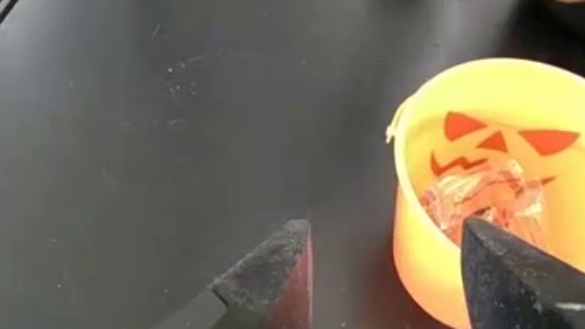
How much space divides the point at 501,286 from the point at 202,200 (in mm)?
312

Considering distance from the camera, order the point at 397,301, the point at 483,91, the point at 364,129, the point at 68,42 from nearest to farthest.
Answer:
1. the point at 483,91
2. the point at 397,301
3. the point at 364,129
4. the point at 68,42

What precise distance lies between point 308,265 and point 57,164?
346 mm

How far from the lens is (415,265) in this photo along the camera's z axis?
30.5cm

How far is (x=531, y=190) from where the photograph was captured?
1.114 feet

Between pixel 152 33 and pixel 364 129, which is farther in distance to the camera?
pixel 152 33

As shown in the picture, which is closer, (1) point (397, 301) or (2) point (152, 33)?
(1) point (397, 301)

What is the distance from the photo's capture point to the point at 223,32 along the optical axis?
0.471m

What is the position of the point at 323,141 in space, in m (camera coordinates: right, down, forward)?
(0.024, -0.018, 0.409)

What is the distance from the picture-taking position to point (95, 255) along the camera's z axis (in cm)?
35.6

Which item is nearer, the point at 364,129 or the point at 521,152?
the point at 521,152

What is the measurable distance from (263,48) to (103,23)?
0.459 ft

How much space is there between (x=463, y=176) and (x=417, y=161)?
4.2cm

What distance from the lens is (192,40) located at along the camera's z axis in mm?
465

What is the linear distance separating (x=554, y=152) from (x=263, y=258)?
0.978ft

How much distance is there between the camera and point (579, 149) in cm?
31.5

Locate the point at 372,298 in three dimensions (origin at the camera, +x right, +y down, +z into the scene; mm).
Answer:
(52, 86, 342)

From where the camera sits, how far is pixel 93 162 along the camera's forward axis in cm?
39.5

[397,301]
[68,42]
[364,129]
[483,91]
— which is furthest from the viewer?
[68,42]

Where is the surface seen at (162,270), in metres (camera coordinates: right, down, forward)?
(-0.082, 0.068, 0.351)

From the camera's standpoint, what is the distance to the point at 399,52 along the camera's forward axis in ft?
1.516

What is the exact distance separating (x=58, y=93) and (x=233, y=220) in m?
0.179

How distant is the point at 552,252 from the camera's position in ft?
1.071
